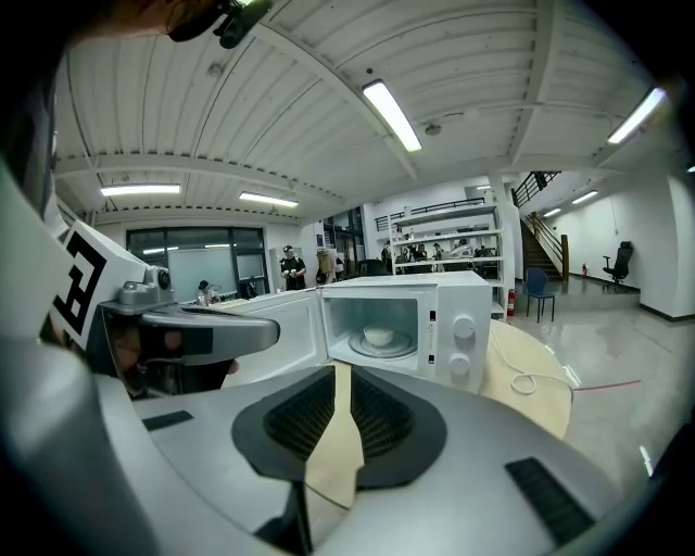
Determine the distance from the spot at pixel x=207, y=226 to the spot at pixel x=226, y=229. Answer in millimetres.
Approx. 521mm.

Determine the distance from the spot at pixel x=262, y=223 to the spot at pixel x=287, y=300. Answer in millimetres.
Approx. 4875mm.

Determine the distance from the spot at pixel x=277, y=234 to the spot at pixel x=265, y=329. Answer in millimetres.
Approx. 5347mm.

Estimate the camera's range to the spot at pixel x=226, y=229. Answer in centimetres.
Approx. 391.0cm.

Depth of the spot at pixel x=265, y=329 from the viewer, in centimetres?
Approx. 12.4cm.

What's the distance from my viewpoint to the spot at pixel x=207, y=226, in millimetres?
Approx. 3504mm.

